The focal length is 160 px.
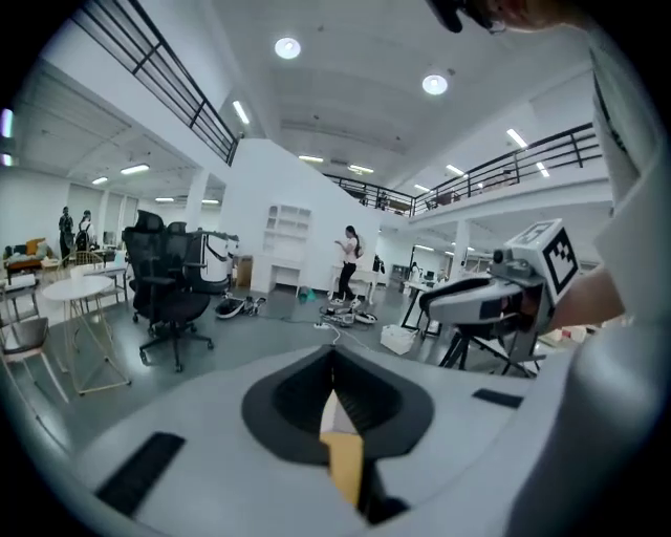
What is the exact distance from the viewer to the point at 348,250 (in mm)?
3544

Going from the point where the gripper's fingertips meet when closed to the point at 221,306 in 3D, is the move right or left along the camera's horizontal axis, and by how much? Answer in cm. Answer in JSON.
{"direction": "left", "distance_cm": 148.4}

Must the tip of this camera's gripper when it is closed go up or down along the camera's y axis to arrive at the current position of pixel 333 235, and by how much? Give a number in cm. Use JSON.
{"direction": "up", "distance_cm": 79.5}

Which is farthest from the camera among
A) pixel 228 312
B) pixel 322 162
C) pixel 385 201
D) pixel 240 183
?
pixel 322 162

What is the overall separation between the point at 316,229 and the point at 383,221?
283.4 centimetres

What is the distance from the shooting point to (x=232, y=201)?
3.199 metres

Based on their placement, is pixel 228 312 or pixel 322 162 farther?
pixel 322 162

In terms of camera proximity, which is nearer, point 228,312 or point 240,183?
point 228,312

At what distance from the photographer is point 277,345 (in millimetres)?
1491

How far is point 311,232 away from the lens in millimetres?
3470

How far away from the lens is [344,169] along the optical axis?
24.317ft

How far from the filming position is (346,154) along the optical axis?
257.35 inches

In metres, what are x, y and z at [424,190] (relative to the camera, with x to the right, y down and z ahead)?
(4.905, -4.242, 7.454)

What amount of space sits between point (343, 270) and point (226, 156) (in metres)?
4.037

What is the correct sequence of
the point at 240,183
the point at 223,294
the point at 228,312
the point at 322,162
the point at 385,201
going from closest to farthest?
1. the point at 228,312
2. the point at 223,294
3. the point at 240,183
4. the point at 385,201
5. the point at 322,162

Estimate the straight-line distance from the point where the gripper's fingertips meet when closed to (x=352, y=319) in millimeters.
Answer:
2342

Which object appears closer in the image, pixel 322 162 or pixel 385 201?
pixel 385 201

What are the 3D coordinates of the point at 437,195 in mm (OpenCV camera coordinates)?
(3290, -2304, 4251)

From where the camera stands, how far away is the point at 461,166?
472.2 cm

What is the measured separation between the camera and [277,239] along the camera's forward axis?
337.0 cm

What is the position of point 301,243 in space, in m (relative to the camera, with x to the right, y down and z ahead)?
(-0.727, -0.536, 3.447)

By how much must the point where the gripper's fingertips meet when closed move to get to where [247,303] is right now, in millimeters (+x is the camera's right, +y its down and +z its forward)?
(-1228, 453, 1944)

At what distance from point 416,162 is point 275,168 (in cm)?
537.1

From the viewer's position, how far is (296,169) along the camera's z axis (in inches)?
129.73

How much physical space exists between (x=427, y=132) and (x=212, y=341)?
24.720 ft

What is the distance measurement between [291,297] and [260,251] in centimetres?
129.4

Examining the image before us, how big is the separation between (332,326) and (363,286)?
1.627m
